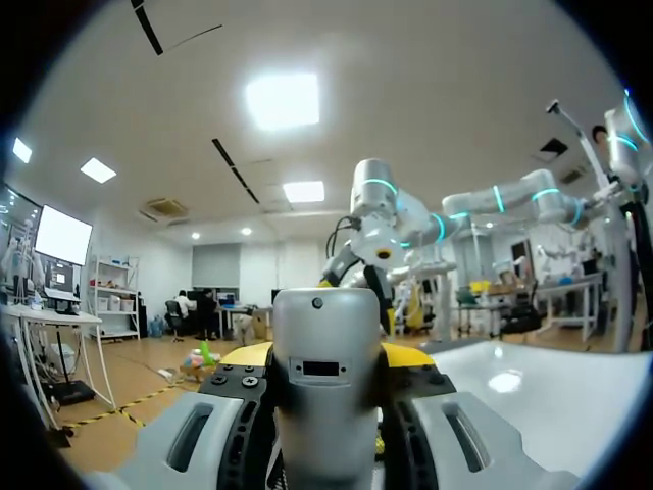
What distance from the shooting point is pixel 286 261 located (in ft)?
15.98

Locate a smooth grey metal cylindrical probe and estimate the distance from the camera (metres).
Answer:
(324, 327), 0.077 metres

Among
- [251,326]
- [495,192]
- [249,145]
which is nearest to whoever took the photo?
[495,192]

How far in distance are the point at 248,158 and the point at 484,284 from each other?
496.0cm

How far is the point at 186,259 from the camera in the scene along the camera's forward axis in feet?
15.40

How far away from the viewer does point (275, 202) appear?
363.4cm

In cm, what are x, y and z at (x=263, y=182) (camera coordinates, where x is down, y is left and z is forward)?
(-103.3, 99.8, 296.9)

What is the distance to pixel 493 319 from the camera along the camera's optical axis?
1.65 meters

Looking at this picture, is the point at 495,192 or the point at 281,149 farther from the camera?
the point at 281,149

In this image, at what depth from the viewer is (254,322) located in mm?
3276

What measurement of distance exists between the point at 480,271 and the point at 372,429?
5.27m

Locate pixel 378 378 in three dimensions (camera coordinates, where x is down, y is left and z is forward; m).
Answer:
(0.054, -0.020, 0.080)

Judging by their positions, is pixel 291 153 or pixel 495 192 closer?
pixel 495 192

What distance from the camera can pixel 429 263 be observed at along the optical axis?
1.98 meters

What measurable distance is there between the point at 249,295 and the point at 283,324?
499.1 centimetres

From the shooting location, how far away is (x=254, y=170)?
8.708ft

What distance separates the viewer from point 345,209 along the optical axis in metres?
4.15

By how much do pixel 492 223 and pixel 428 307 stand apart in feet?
9.14
